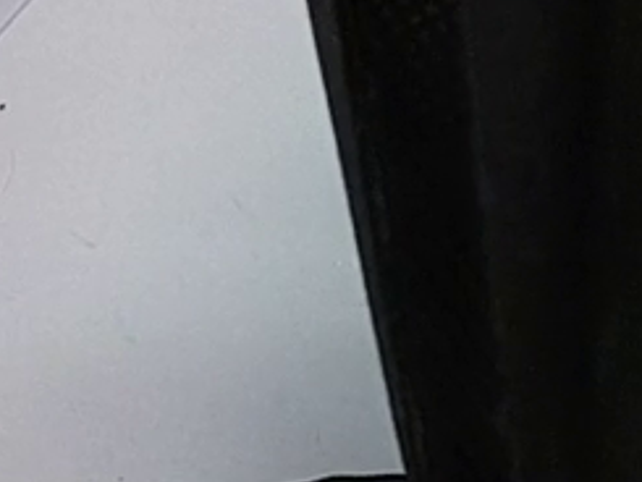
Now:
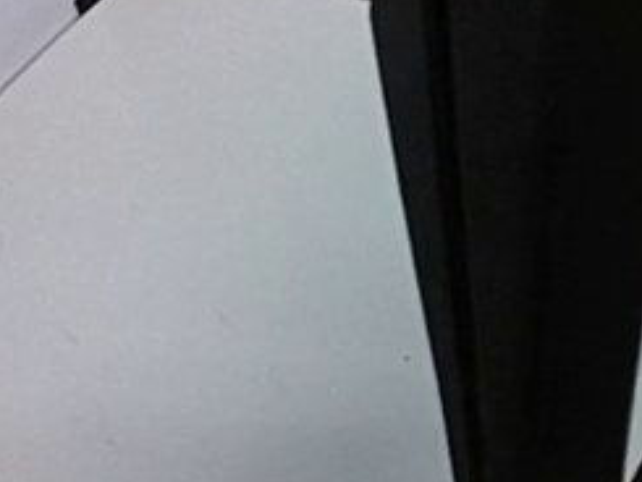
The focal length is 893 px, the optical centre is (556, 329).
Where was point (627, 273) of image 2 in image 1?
moved
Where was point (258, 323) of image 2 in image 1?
[276, 205]
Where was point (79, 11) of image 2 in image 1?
out of view
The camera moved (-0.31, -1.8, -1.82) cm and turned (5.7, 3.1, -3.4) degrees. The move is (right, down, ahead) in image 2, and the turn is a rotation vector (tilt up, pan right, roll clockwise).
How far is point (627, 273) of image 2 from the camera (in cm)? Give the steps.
Same point in image 1: it moved, so can't triangulate
Depth ≈ 6.6 cm
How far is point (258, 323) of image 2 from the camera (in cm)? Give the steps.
Same point in image 1: (276, 205)
Lens distortion: too large to triangulate
Depth ≈ 32.4 cm
